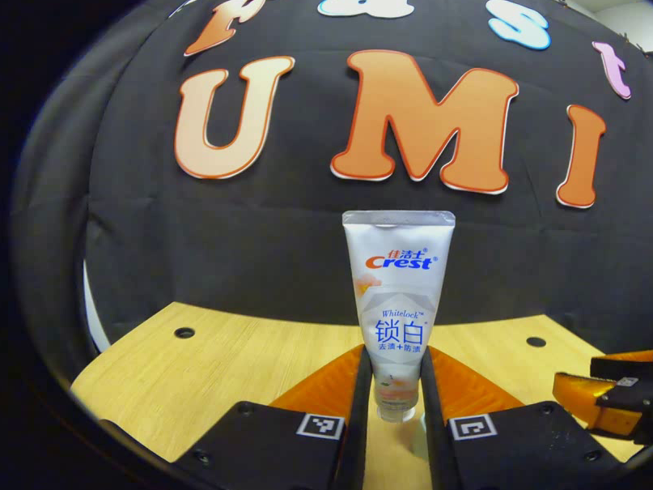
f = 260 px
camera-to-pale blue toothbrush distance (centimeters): Can't see any pale blue toothbrush.
the wooden desktop near (218, 368) to the spot at pixel (594, 163) dist (centimeters): 113
